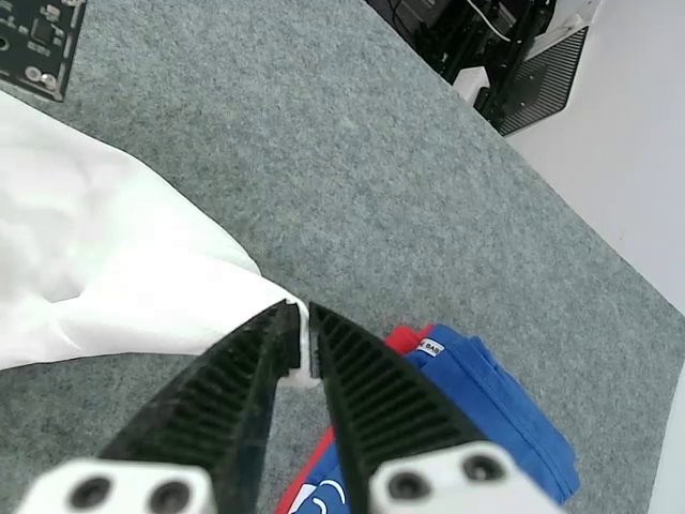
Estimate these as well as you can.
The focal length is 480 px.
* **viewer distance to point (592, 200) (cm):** 91.0
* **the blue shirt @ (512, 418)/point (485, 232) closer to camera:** blue shirt @ (512, 418)
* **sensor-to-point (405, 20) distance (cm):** 145.2
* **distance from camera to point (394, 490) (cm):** 7.4
